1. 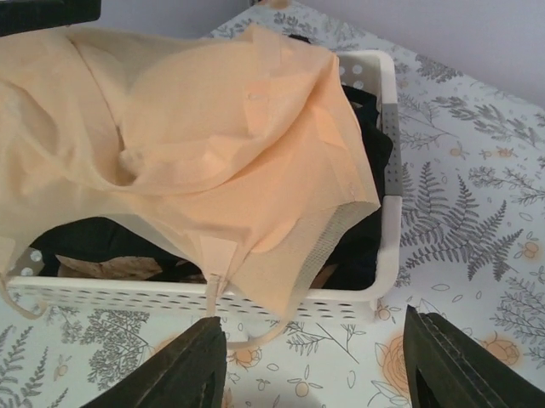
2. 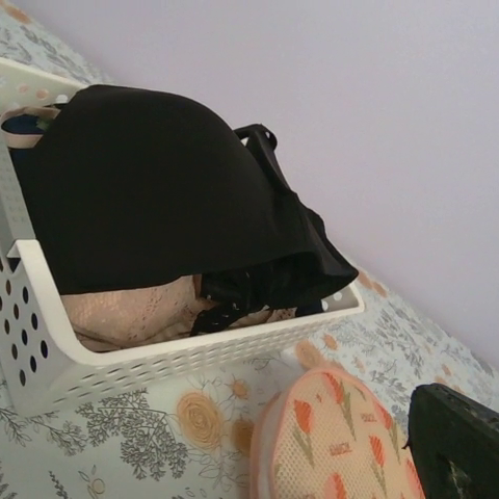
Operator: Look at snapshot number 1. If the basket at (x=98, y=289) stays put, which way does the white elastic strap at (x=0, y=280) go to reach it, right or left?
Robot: Right.
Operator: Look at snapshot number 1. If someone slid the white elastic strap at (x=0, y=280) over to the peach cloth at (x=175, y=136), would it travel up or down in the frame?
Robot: Up.
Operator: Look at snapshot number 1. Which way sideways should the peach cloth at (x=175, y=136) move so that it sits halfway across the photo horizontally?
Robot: Right.
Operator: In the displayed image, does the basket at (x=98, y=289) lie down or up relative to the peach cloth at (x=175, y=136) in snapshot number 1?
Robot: Down.
